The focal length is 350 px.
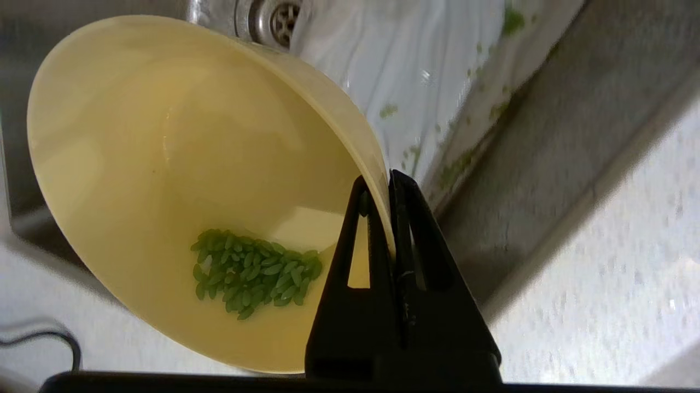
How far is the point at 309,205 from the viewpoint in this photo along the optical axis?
0.580 ft

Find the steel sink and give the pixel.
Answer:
(274, 16)

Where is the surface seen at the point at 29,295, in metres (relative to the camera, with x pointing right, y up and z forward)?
(-0.326, -0.099, 0.353)

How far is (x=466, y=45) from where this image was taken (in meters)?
0.35

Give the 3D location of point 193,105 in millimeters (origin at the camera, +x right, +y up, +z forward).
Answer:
(-74, 43, 164)

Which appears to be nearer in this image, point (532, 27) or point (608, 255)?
point (608, 255)

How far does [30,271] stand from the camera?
0.34 metres

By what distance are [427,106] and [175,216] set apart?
11.03 inches

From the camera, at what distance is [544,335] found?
0.744 ft

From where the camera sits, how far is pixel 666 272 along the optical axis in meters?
0.19

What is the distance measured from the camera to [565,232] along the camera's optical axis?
203 millimetres

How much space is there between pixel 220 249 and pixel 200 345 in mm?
49

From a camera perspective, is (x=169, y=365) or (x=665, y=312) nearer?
(x=665, y=312)

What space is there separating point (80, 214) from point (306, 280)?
106 millimetres

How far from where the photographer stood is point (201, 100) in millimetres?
162

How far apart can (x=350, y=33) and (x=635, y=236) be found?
0.997ft

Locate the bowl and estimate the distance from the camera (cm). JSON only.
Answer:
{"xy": [180, 164], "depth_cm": 18.3}

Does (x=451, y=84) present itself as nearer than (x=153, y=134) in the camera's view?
No

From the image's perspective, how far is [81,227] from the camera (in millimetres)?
155
